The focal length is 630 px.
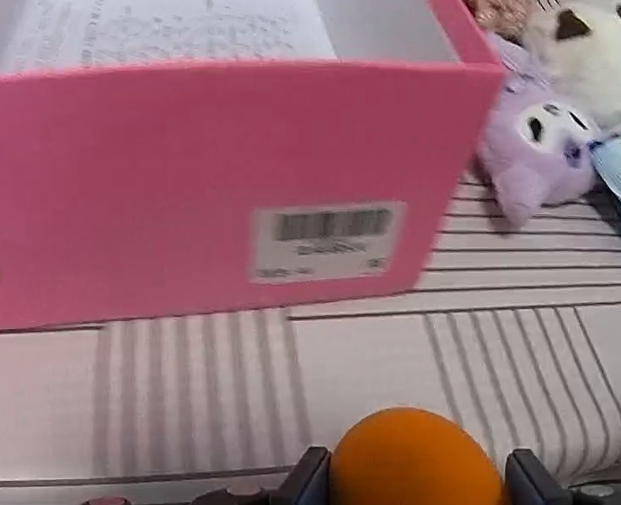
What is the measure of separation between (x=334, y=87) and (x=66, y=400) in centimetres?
13.9

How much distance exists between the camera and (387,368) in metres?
0.23

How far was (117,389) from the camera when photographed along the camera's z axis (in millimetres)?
212

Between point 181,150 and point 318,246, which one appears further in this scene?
point 318,246

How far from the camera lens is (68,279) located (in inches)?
8.08

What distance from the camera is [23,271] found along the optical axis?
0.20 metres

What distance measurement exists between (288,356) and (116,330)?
0.07 m

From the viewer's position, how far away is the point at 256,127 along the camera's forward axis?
0.17m

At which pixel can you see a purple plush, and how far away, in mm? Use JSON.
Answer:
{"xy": [540, 148], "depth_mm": 276}

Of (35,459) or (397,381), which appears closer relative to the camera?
(35,459)

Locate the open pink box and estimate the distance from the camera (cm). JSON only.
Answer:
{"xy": [136, 182], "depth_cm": 17.8}

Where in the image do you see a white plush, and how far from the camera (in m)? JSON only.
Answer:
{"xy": [591, 47], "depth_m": 0.307}

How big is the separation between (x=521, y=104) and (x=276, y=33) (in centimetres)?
15.8

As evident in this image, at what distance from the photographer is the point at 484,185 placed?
0.994 feet

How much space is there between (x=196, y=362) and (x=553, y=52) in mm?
249

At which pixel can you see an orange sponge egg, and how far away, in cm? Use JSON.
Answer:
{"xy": [419, 503], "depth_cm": 11.7}

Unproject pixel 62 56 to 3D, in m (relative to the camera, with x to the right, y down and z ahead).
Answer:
(-0.145, -0.114, 0.332)

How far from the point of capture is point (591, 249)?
0.28 meters

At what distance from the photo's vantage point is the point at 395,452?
0.12 m

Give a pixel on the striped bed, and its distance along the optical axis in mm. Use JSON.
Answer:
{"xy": [491, 344], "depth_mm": 242}

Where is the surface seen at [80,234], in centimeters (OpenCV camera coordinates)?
(-7.3, -0.7, 19.0)

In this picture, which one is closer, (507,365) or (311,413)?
(311,413)
